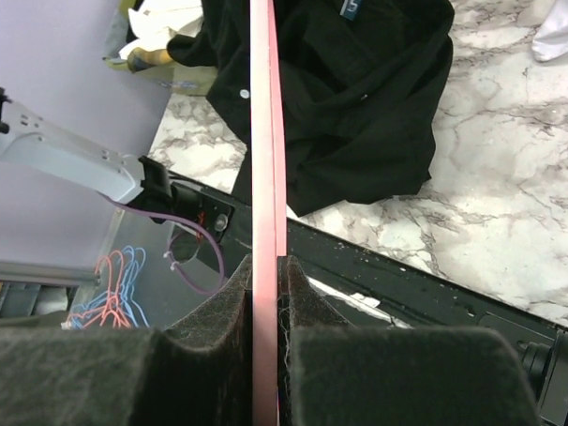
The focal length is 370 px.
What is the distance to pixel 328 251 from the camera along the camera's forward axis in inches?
20.03

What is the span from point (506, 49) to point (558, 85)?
7.5cm

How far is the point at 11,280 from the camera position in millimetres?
741

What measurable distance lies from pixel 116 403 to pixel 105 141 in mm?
893

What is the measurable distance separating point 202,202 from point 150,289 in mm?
212

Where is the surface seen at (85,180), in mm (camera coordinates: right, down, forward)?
(-274, -45, 510)

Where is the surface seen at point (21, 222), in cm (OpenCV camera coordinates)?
(-53.4, 2.0, 74.6)

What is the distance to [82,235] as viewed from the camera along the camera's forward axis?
845mm

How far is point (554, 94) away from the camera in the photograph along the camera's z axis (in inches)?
15.04

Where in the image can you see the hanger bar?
(265, 126)

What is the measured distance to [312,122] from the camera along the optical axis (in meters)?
0.404

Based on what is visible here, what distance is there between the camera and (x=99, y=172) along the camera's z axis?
1.671ft

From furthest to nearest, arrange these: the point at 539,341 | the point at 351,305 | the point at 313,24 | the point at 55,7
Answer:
the point at 55,7 → the point at 351,305 → the point at 313,24 → the point at 539,341

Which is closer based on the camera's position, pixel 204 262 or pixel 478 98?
pixel 478 98

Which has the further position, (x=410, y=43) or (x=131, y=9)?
(x=131, y=9)

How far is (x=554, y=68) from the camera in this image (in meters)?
0.387

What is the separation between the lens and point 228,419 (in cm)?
6.1

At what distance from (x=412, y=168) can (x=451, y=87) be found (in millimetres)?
134
